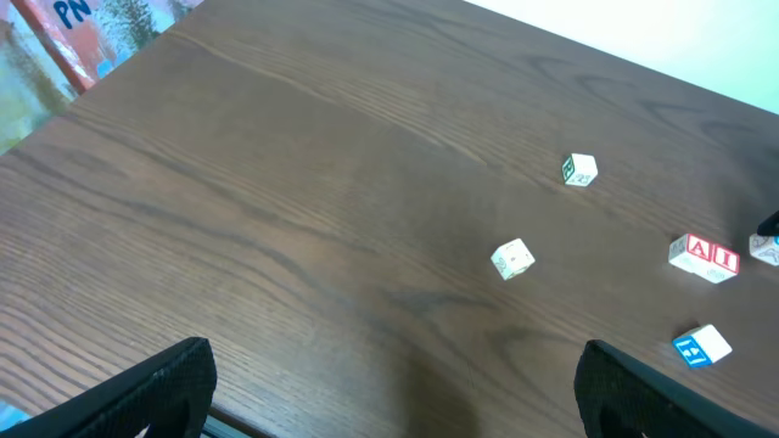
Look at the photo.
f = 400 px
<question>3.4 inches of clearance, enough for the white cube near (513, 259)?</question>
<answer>Yes</answer>
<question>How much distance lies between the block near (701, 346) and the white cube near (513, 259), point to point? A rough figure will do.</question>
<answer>8 inches</answer>
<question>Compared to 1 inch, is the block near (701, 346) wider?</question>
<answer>Yes</answer>
